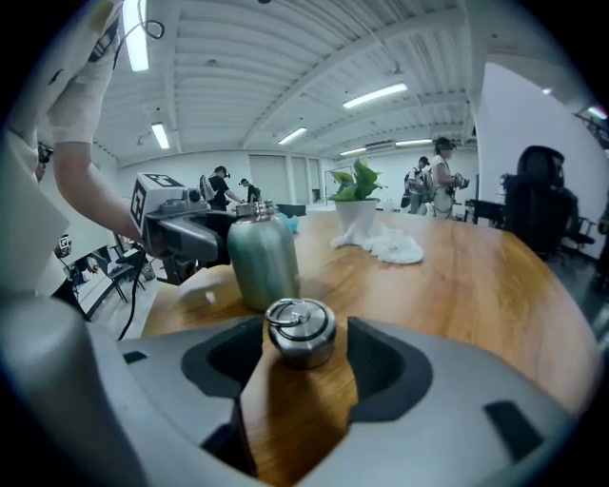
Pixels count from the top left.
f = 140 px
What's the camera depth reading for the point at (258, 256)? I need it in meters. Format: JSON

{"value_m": 0.119}

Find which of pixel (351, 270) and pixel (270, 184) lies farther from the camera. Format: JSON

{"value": "pixel (270, 184)"}

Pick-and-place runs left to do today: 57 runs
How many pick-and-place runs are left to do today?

There are 57 runs left to do today.

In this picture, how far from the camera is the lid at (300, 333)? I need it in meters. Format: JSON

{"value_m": 0.079}

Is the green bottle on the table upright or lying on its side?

The green bottle is upright.

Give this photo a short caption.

Grippers at work on a wooden table

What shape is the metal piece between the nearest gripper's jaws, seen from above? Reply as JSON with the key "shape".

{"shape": "round"}

